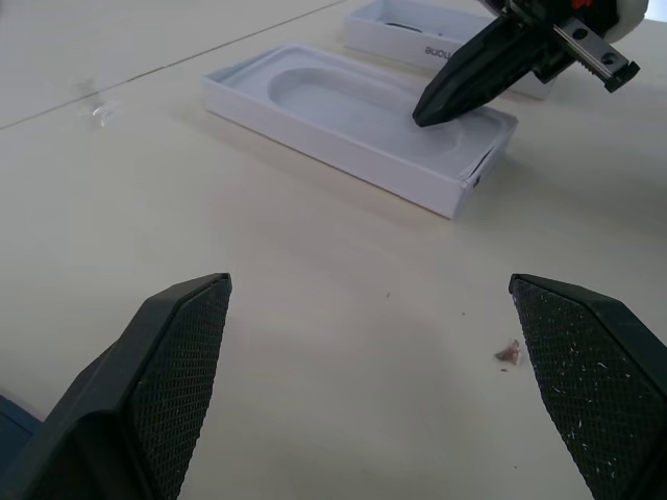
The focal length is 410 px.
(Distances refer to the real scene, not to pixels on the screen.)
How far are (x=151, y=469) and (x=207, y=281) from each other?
3.9cm

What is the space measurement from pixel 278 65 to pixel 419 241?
18.4 centimetres

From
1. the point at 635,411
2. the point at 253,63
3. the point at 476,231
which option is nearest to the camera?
the point at 635,411

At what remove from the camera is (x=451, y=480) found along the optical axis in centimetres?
9.8

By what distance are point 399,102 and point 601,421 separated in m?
0.242

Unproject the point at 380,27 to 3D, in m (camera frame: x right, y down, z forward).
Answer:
(0.040, -0.190, 0.345)

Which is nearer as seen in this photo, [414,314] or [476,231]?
[414,314]

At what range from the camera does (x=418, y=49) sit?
0.340m

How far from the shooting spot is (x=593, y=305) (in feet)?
0.240

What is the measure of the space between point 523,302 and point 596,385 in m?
0.029

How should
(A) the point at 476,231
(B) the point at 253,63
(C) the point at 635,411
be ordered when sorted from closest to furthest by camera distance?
1. (C) the point at 635,411
2. (A) the point at 476,231
3. (B) the point at 253,63

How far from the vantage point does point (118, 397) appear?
0.184ft

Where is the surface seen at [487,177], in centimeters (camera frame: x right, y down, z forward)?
(8.8, -4.3, 23.4)

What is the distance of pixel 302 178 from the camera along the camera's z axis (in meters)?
0.221

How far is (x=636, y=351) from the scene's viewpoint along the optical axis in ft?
0.208

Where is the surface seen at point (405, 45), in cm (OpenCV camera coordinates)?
(6.1, -17.4, 34.3)

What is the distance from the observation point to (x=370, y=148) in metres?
0.209

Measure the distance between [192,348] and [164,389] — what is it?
12mm

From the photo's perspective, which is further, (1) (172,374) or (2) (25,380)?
(2) (25,380)

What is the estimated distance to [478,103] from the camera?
235mm

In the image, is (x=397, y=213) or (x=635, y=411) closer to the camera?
(x=635, y=411)

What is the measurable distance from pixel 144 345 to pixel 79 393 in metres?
0.011

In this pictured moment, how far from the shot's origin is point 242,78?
10.81 inches
